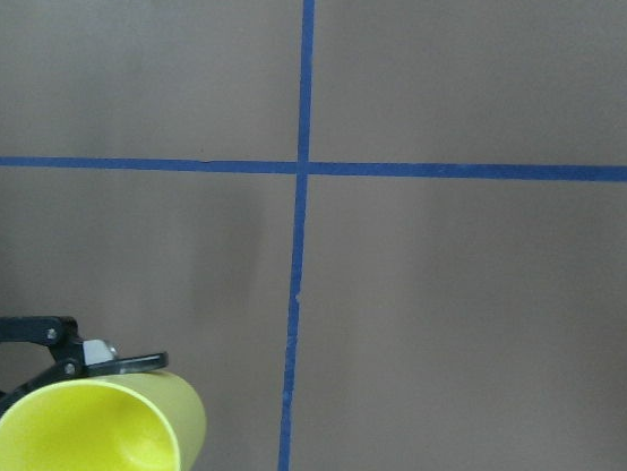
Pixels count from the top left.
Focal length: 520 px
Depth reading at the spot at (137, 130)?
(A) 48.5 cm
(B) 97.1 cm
A

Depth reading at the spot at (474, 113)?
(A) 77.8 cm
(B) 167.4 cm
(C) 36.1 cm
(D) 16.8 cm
C

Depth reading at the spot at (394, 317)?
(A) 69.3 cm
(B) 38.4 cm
B

